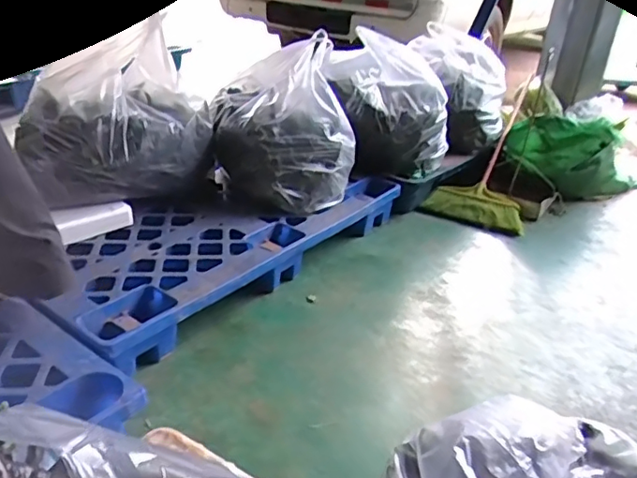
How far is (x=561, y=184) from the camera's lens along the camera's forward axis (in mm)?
2388

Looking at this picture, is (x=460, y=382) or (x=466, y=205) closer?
(x=460, y=382)

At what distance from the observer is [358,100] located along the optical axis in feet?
6.510

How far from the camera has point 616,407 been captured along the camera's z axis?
1356 millimetres

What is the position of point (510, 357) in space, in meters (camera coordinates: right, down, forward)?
(0.487, 0.301, 1.466)

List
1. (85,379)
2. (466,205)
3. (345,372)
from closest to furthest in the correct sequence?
(85,379), (345,372), (466,205)

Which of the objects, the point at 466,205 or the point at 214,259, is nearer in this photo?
the point at 214,259

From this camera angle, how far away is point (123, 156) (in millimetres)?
1507

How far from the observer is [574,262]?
6.504 ft

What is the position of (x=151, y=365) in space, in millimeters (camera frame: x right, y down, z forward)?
(-383, 289, 1321)

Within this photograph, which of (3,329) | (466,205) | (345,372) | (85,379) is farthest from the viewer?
(466,205)

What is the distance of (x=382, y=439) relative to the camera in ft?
3.849

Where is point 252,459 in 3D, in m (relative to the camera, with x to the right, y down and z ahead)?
(-0.129, 0.432, 1.130)

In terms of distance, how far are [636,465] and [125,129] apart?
133.7 cm

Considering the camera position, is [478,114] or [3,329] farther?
[478,114]

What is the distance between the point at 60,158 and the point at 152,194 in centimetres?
25.2

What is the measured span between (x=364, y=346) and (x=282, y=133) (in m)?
0.673

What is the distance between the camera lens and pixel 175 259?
4.856 feet

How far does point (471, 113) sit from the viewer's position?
222.5 centimetres

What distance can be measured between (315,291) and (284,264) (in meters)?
0.153

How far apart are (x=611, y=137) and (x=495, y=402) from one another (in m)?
1.710

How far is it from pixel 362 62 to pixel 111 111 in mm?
903

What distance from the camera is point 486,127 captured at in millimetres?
2289
